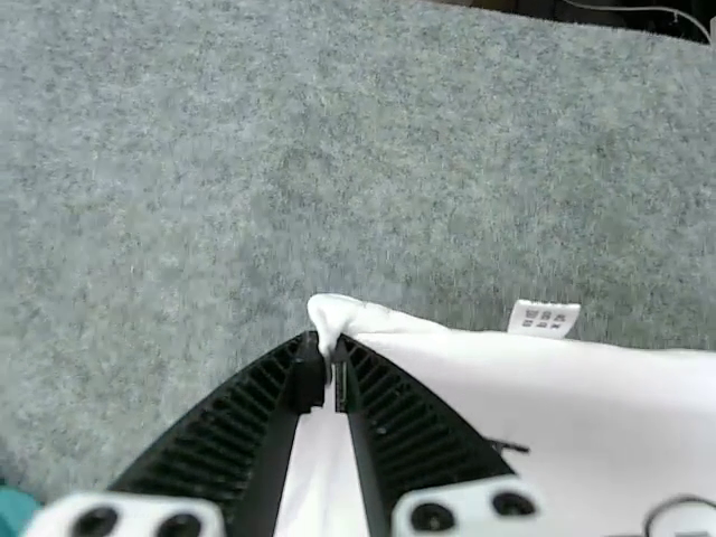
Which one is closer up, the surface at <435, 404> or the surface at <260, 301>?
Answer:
surface at <435, 404>
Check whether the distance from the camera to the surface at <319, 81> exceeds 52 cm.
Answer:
No
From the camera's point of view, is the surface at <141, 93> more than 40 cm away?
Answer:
No
